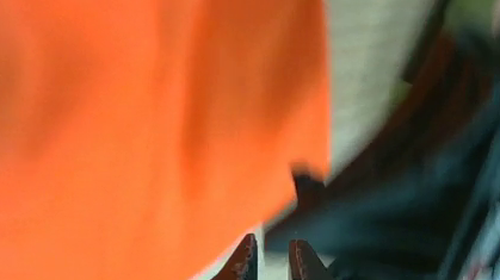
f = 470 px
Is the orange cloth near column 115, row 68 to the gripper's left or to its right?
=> The answer is left.
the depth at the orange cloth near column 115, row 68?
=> Depth: 177 millimeters.
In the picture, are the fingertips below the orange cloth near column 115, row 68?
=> Yes.
